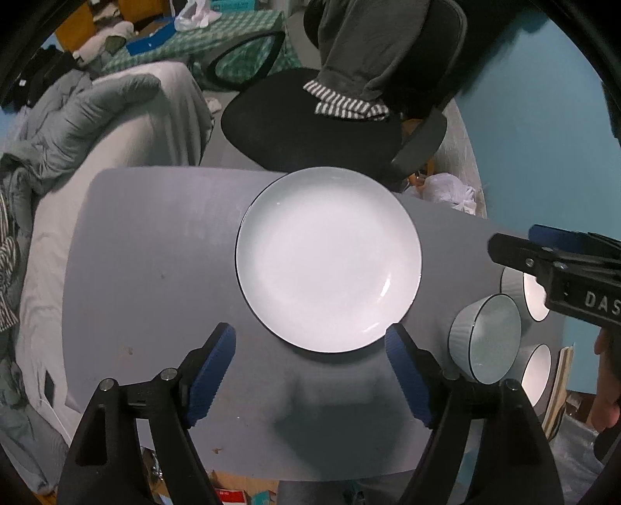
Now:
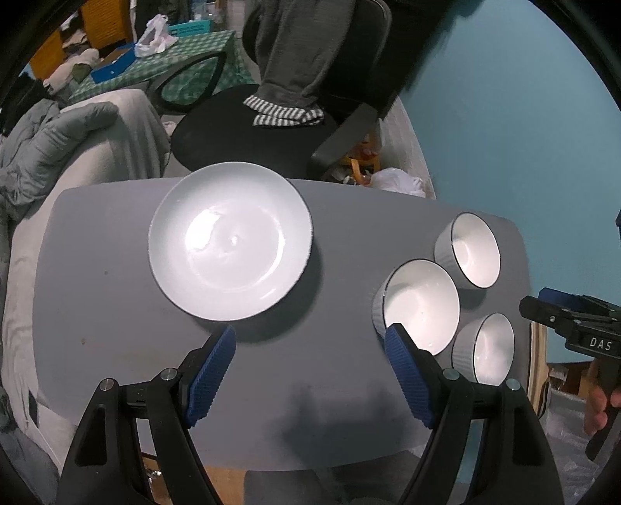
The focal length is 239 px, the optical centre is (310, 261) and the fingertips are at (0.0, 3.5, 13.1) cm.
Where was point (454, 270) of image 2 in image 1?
[521, 304]
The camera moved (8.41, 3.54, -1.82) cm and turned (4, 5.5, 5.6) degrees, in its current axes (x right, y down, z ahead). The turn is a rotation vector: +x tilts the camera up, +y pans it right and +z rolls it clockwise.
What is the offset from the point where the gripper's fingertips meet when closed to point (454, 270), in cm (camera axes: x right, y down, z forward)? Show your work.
Match in image 1: (521, 304)
Lens distortion: too large to triangulate
Depth ~ 26.9 cm
Right of the camera ~ 18.7 cm
Down from the camera ~ 1.2 cm
From the fingertips = (right, down, depth) - fingertips = (18.7, 1.2, 26.9) - (0.0, 3.5, 13.1) = (18.7, -2.3, 13.8) cm
Between the fingers? no
